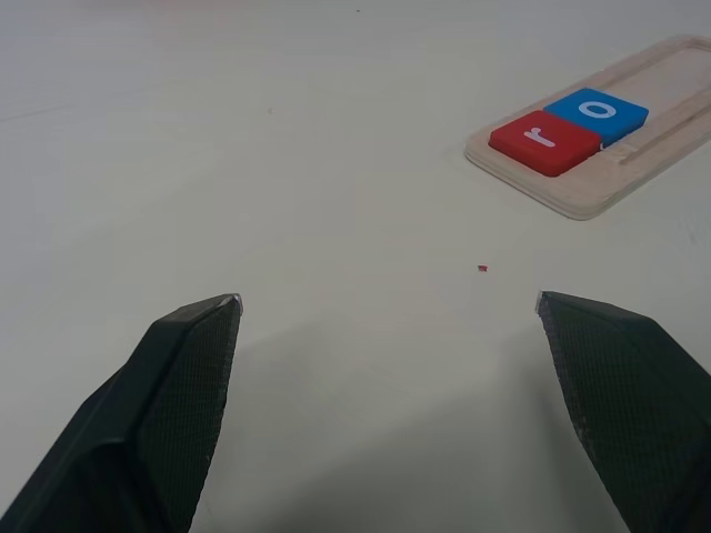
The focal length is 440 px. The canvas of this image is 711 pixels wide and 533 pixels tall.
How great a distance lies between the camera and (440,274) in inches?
5.60

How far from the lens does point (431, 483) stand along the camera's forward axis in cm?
10.0

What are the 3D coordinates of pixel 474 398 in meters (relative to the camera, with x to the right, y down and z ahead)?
(0.031, 0.033, 0.113)

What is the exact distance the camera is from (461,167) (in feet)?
0.61

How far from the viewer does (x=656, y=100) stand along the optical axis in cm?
20.5

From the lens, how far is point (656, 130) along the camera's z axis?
188 mm

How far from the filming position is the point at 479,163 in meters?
0.18

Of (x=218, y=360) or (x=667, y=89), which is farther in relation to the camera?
(x=667, y=89)

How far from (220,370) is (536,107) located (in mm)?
199

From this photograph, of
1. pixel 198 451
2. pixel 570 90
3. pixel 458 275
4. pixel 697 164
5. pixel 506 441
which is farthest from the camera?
pixel 570 90

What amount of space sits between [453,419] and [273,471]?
4.6 cm

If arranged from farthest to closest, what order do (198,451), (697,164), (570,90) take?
(570,90), (697,164), (198,451)

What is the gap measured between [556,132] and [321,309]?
12.6 cm

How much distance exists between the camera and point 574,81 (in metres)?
0.23

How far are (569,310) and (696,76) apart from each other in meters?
0.21

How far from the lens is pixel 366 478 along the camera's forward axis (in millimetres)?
101

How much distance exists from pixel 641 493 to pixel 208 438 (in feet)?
0.24

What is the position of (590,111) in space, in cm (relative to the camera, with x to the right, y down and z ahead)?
(10.4, -7.0, 19.1)

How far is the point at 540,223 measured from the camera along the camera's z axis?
0.524ft

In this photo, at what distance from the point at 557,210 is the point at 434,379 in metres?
0.09

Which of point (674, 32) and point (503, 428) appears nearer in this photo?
point (503, 428)

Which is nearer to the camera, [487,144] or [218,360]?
[218,360]

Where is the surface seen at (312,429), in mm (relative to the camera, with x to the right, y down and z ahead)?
(-10, 40, 108)
